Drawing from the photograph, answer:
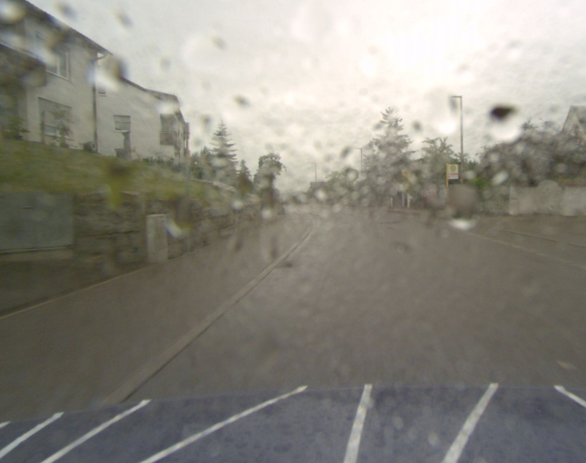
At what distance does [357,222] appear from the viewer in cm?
2269

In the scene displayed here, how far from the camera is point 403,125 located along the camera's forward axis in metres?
51.7

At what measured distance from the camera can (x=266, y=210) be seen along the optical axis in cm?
2073

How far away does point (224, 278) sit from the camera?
8053 mm

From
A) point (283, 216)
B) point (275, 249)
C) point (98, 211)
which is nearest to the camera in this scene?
point (98, 211)

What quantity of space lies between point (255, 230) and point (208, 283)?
32.9ft

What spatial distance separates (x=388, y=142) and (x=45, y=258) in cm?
4821

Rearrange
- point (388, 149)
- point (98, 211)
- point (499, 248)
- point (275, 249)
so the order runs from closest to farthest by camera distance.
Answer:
point (98, 211) → point (499, 248) → point (275, 249) → point (388, 149)

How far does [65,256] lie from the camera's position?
26.9 ft

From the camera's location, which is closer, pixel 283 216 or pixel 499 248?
pixel 499 248

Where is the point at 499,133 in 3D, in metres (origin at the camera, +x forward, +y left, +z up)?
(19.60, -12.31, 5.73)

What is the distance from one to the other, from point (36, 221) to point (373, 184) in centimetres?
4835

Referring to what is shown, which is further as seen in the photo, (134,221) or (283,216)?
(283,216)

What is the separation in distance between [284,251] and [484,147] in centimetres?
1584

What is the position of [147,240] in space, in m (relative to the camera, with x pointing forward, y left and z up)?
(8.81, 2.94, -0.15)

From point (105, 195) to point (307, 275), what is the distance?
5324 mm

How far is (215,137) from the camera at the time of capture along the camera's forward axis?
3523 centimetres

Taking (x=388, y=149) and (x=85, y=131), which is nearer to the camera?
(x=85, y=131)

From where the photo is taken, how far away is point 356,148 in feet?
163

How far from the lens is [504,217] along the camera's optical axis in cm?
1738

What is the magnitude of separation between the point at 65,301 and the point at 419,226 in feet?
46.4

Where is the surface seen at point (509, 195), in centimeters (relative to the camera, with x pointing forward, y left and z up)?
(1765, -1150, 186)

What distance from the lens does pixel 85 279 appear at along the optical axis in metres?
7.86
